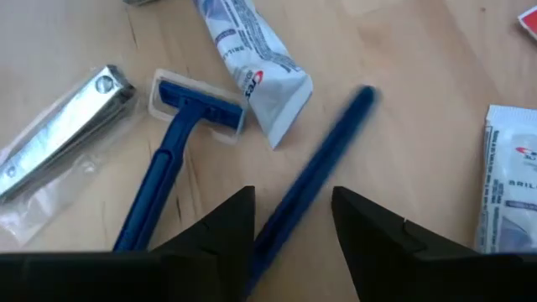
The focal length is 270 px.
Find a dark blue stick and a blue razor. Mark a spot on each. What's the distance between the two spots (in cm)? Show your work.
Dark blue stick: pixel (323, 159), depth ≈ 11.6 cm
Blue razor: pixel (172, 155), depth ≈ 10.5 cm
Difference across the image ≈ 6.0 cm
Depth difference = 11.6 - 10.5 = 1.1 cm
Total distance = √(difference across the image² + depth difference²) = √(6.0² + 1.1²) = 6.1 cm
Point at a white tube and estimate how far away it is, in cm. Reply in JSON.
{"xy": [251, 58], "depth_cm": 10.6}
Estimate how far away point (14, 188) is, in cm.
11.5
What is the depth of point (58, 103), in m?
0.130
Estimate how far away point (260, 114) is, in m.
0.111
